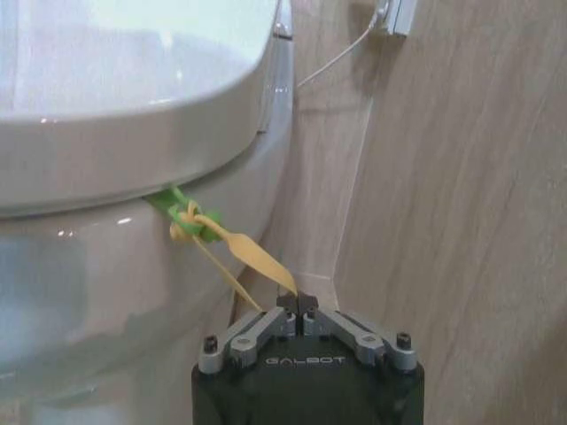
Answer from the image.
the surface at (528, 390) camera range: 26.7 cm
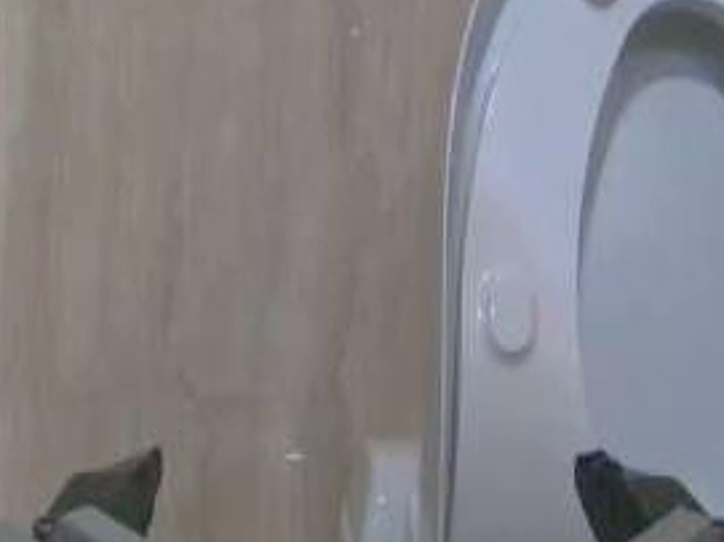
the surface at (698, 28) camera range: 65.7 cm
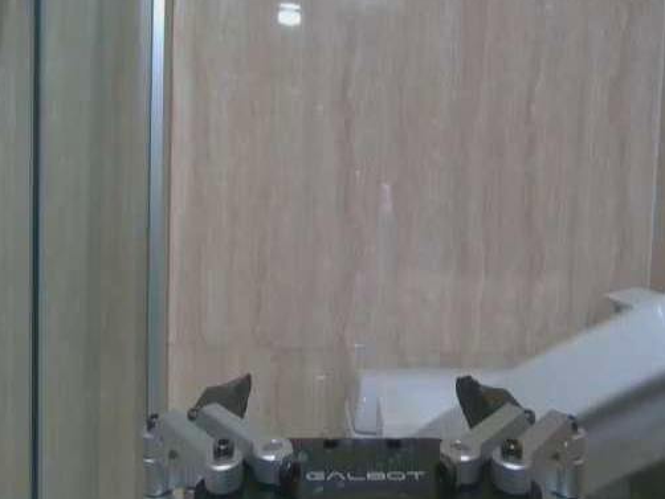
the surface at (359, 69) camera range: 88.8 cm
